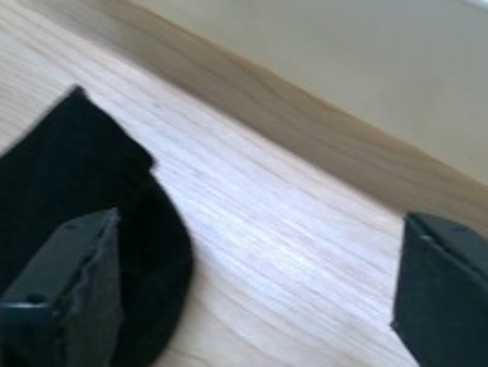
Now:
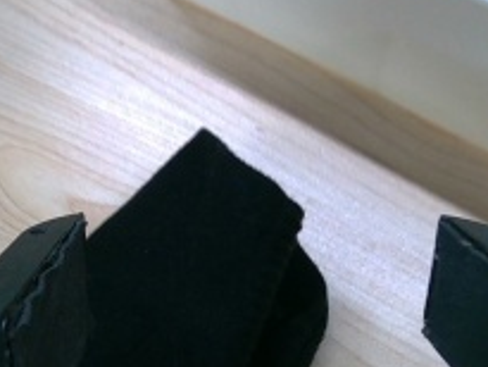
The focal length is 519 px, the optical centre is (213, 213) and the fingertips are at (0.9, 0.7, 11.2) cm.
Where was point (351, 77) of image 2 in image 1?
[245, 56]
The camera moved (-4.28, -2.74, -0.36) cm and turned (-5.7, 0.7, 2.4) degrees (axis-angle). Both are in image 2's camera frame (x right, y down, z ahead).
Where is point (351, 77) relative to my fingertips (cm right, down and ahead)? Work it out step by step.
In image 1: (245, 56)
Lens distortion: small
Without the rotation = (245, 56) rotated by (5.7, -0.7, -2.4) degrees = (232, -3)
Disparity in x = 232 - 351 = -119 px
Pixels from centre = 232 - 213 = 19 px
Depth = (focal length × move right - pixels from centre × move ahead) / disparity = (519 × (-4.28) - 19 × (-0.36)) / (-119) = (-2221.32 - (-6.84)) / (-119) = -2214.48 / (-119) = 18.6 cm
Right of the camera = (x - centre x) × depth / focal length = (351 - 213) × 18.6 / 519 = 4.9 cm
Down from the camera = (y - centre y) × depth / focal length = (77 - 213) × 18.6 / 519 = -4.9 cm
Offset = (right, down, depth) - fingertips = (4.9, -4.9, 18.6) - (0.9, 0.7, 11.2) = (4.0, -5.6, 7.4) cm
Between the fingers? no
